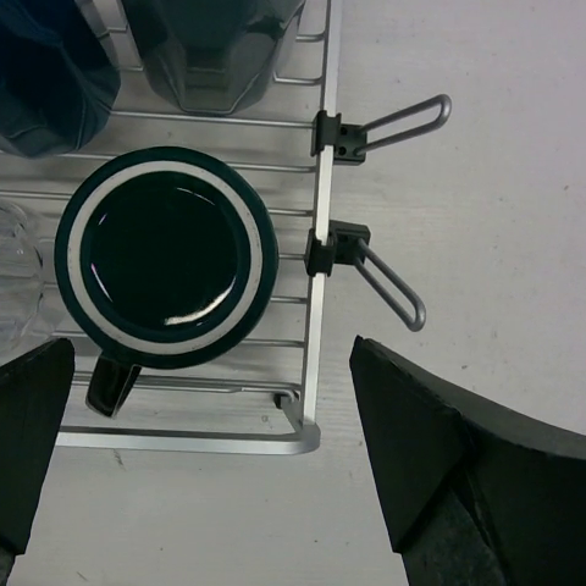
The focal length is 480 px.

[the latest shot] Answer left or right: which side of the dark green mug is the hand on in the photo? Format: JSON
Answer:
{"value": "right"}
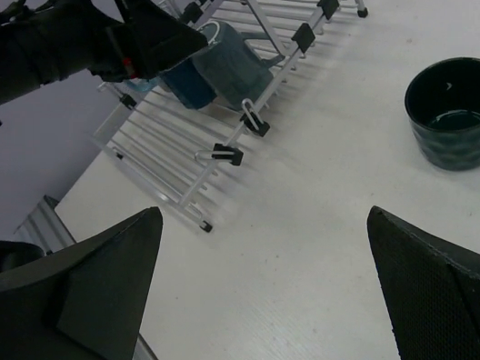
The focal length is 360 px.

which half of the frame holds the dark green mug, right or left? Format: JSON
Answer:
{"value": "right"}
